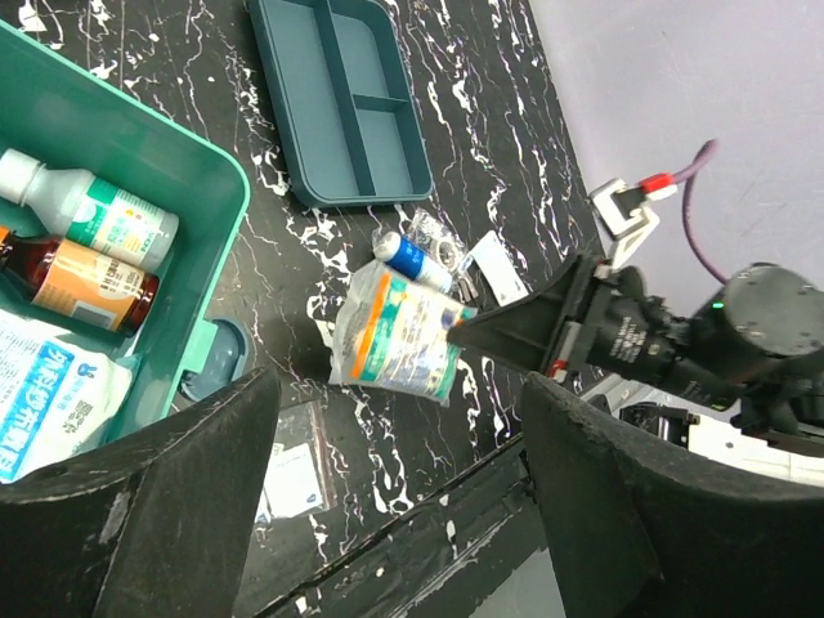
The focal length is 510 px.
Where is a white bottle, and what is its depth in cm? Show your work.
Position in the image: (79, 206)
Edge pixels: (70, 239), (95, 177)
Size in the image = sqrt((95 - 70)^2 + (239 - 177)^2) = 67 px
Physical size ≈ 4.1 cm
Depth = focal length * physical size / size in the image = 510 * 4.1 / 67 = 31.2 cm
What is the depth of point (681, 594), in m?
0.065
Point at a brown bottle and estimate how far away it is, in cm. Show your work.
Position in the image: (70, 280)
Edge pixels: (60, 312), (82, 247)
Size in the image = sqrt((82 - 60)^2 + (312 - 247)^2) = 69 px
Physical size ≈ 4.0 cm
Depth = focal length * physical size / size in the image = 510 * 4.0 / 69 = 29.6 cm
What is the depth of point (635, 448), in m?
0.085
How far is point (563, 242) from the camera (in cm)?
71.7
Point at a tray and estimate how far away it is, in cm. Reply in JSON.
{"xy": [330, 54], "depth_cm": 48.9}
